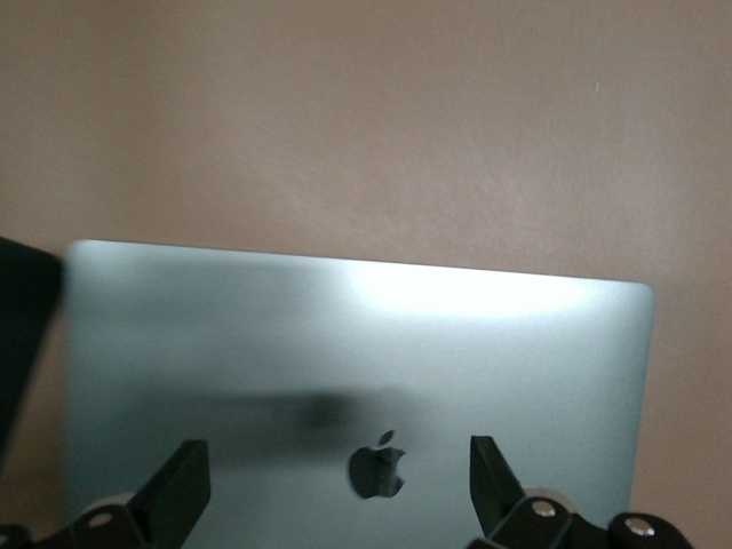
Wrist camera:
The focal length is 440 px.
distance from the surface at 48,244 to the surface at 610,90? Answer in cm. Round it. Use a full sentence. The surface at 610,90 lies at a distance from the surface at 48,244 of about 30 cm.
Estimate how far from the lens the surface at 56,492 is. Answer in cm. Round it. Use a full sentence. From the viewpoint of this photo, the surface at 56,492 is 22 cm away.
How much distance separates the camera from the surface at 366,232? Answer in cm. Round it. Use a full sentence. The surface at 366,232 appears at a camera distance of 23 cm.
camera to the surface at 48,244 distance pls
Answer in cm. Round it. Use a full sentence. The distance from the camera to the surface at 48,244 is 21 cm.
